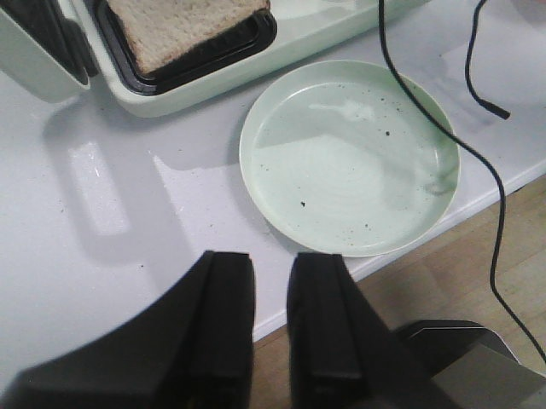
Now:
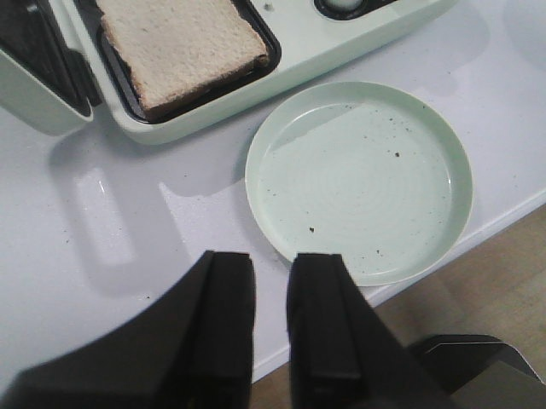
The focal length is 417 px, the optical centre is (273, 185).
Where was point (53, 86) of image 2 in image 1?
[52, 51]
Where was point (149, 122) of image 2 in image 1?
[145, 93]
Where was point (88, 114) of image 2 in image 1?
[85, 83]
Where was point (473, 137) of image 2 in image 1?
[461, 118]
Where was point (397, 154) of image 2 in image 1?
[387, 133]
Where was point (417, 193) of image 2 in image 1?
[406, 171]
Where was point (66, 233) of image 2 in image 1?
[61, 203]
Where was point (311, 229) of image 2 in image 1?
[303, 203]
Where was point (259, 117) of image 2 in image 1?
[254, 94]
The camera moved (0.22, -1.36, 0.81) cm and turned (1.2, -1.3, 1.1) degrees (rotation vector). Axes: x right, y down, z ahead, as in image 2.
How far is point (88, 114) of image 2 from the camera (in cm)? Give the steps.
Match in image 1: (85, 83)
Lens distortion: small
With the camera's turn undone = (85, 83) rotated by (-1.2, 1.3, -1.1) degrees = (95, 97)
Shift in y = 97 - 114 = -17 px
Pixels from centre = 97 - 185 = -88 px
Depth = (focal length * move down - pixels from centre * move ahead) / shift = (417 * (-1.36) - (-88) * 0.81) / (-17) = (-567.12 - (-71.28)) / (-17) = -495.84 / (-17) = 29.2 cm
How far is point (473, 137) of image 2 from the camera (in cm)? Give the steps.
Match in image 1: (461, 118)
Lens distortion: small
With the camera's turn undone = (461, 118) rotated by (-1.2, 1.3, -1.1) degrees = (471, 123)
Shift in y = 123 - 137 = -14 px
Pixels from centre = 123 - 185 = -62 px
Depth = (focal length * move down - pixels from centre * move ahead) / shift = (417 * (-1.36) - (-62) * 0.81) / (-14) = (-567.12 - (-50.22)) / (-14) = -516.9 / (-14) = 36.9 cm
